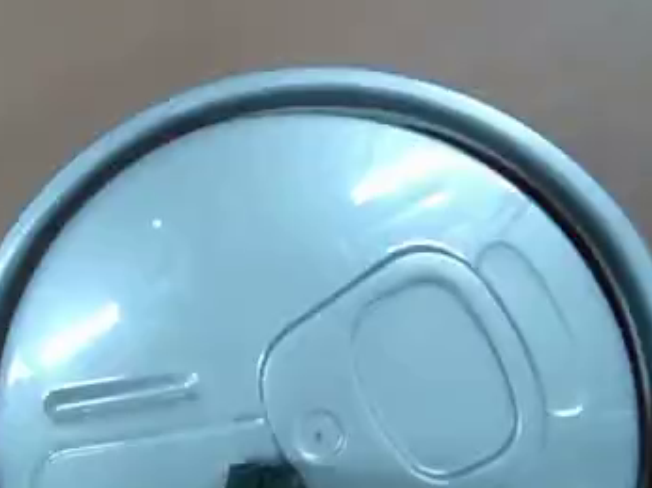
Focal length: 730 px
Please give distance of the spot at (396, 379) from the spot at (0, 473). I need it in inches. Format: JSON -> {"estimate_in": 3.7}
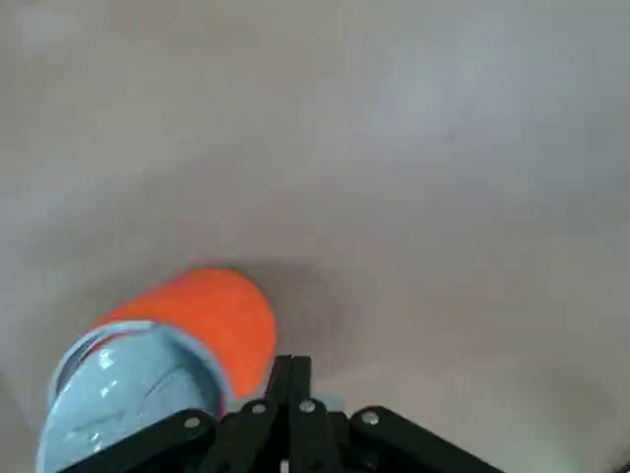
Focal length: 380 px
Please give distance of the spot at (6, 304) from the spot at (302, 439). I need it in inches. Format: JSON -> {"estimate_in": 24.8}
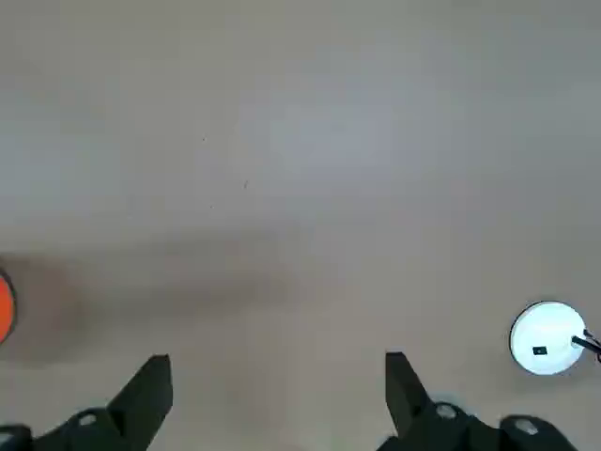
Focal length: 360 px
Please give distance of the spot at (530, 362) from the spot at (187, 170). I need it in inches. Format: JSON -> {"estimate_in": 27.5}
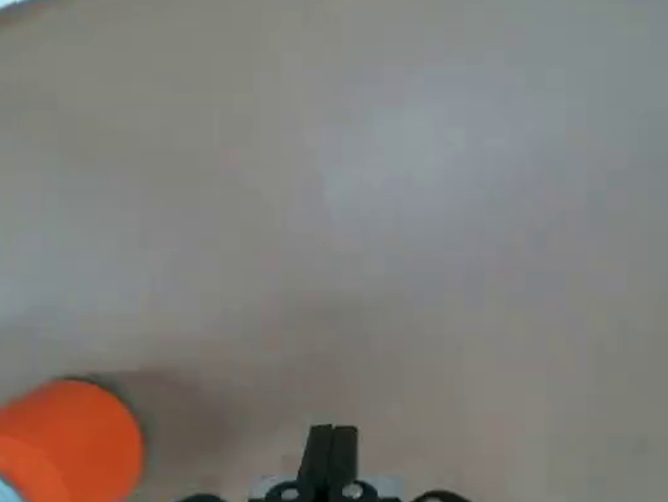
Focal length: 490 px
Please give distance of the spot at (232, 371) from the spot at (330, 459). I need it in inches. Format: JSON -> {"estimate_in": 20.0}
